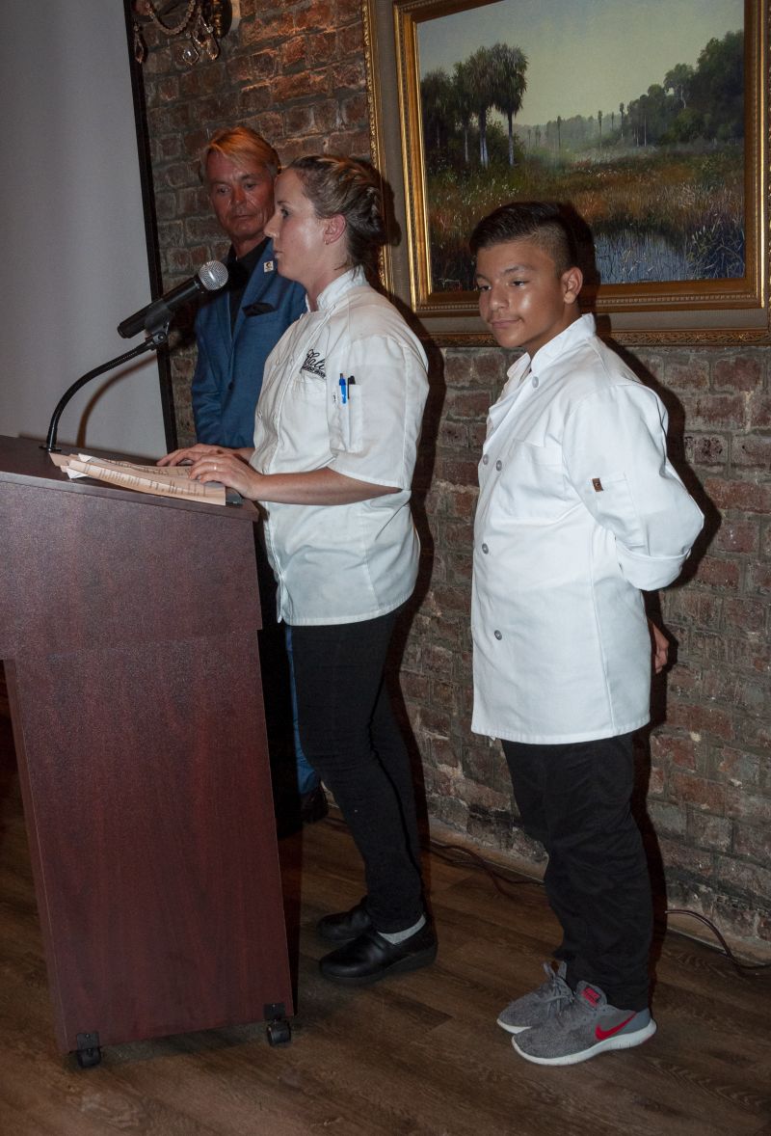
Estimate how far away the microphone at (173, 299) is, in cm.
213.3
